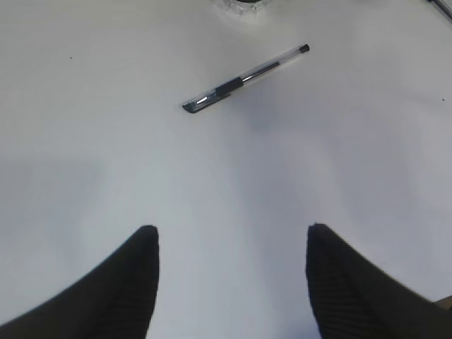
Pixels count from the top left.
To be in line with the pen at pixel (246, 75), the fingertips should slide 17 mm right.
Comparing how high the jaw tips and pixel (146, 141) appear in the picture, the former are lower.
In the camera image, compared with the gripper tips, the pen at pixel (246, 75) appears higher.
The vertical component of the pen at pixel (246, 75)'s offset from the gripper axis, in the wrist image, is 21 mm up.
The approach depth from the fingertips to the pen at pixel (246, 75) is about 279 mm.
